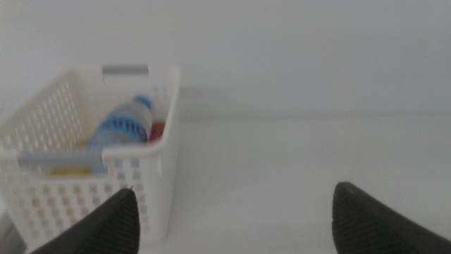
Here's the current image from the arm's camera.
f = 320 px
Compute the lateral displacement of the bin at (106, 190) from the center of the fingertips.
Answer: left: 0.124 m
Ignoring left-right and up-down, how far ahead of the fingers along the gripper's axis is the bin at (106, 190)?
Answer: 0.176 m
